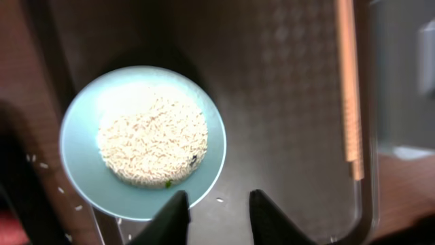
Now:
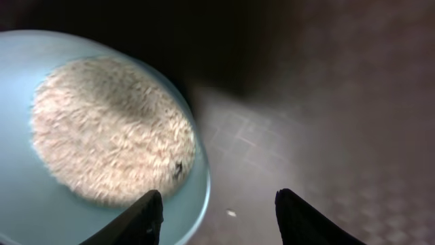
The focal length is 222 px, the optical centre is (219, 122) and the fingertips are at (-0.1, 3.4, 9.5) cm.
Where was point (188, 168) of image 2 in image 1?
[200, 159]
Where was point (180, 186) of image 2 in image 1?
[193, 171]
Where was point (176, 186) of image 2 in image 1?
[190, 171]
